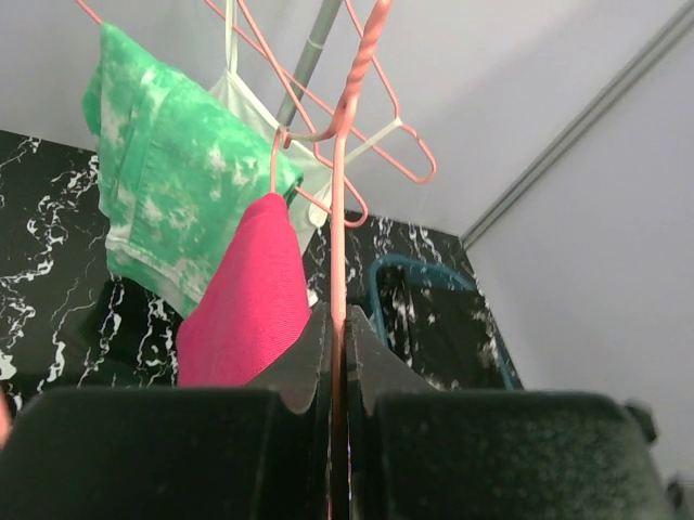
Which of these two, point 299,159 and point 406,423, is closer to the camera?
point 406,423

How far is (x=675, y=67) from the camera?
0.731 metres

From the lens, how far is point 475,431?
3.2cm

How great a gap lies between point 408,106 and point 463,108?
0.368 ft

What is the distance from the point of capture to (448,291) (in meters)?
0.799

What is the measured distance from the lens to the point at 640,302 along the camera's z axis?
725mm

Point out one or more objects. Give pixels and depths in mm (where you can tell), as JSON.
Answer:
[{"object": "pink wire hanger", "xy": [337, 179]}, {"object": "pink cloth", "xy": [249, 293], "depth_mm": 249}]

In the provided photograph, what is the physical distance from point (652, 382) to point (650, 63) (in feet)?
1.854

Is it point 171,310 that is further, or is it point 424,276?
point 424,276

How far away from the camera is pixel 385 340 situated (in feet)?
2.231

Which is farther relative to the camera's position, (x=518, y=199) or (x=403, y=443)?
(x=518, y=199)

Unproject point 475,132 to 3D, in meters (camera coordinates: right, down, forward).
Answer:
(0.258, -0.267, 0.855)

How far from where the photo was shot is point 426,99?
30.45 inches

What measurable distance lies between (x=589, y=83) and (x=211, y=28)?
690mm

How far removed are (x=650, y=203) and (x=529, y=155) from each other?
269 millimetres

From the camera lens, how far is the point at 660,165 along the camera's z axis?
0.730 meters

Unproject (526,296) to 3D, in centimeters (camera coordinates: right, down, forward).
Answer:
(39.4, 7.2, 93.3)

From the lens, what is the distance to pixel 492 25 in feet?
2.240
